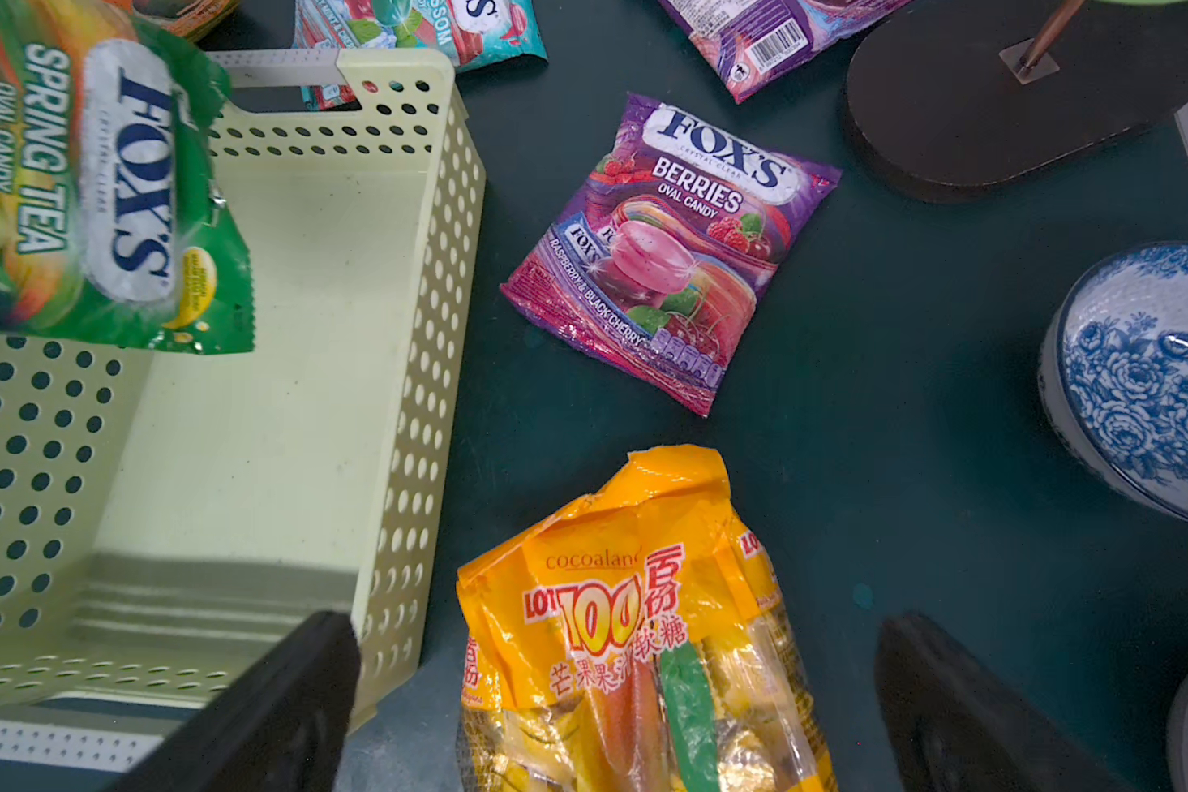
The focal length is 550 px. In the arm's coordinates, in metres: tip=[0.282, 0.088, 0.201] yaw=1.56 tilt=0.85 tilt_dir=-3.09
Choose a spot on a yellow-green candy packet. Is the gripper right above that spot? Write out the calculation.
Yellow-green candy packet: pixel (19, 179)
Spot straight below the gripper: (632, 604)
Error right in the picture ≈ -0.198 m
Error up in the picture ≈ 0.122 m
Picture right, in the arm's axes = (cos(yaw), sin(yaw)) = (cos(1.56), sin(1.56)) = (0.011, 1.000)
Picture up, in the arm's axes = (-sin(yaw), cos(yaw)) = (-1.000, 0.011)
Move = error right * picture right + error up * picture up = -0.198 * (0.011, 1.000) + 0.122 * (-1.000, 0.011) = (-0.124, -0.197) m
Target = tip + move = (0.282, 0.088) + (-0.124, -0.197) = (0.158, -0.109) m
Length of the move = sqrt((-0.124)^2 + (-0.197)^2) = 0.233 m
Lined up (within 0.02 m)? 0.233 >= 0.02, so no
